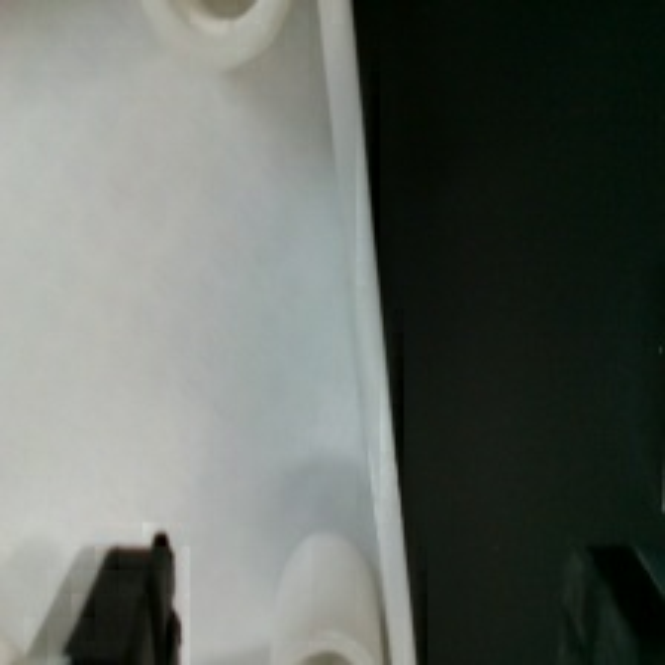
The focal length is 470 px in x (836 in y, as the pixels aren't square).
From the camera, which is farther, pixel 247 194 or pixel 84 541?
pixel 84 541

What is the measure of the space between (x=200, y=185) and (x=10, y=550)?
0.095 m

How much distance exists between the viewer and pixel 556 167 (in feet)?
0.423

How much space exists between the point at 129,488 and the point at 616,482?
0.500 feet

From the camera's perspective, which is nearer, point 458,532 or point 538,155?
point 538,155

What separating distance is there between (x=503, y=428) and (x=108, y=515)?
0.406 ft

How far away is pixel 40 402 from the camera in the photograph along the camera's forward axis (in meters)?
0.140

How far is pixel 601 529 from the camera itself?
0.498ft

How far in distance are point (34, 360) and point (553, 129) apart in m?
0.152

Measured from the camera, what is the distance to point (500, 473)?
0.148 meters

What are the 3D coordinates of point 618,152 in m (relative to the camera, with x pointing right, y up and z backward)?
(0.077, 0.027, -0.128)

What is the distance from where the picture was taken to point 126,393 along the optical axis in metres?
0.140

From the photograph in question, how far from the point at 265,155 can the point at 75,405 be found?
0.237 ft

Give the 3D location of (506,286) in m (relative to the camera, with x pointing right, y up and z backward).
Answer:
(0.049, 0.007, -0.135)

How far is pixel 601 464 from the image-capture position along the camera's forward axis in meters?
0.147

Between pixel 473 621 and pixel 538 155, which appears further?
pixel 473 621

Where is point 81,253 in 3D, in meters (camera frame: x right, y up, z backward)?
(-0.071, 0.011, -0.131)

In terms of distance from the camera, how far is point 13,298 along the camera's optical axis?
5.27 inches

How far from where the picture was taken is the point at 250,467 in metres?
0.145

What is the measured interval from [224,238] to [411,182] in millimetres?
52

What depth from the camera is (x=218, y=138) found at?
12.4 cm
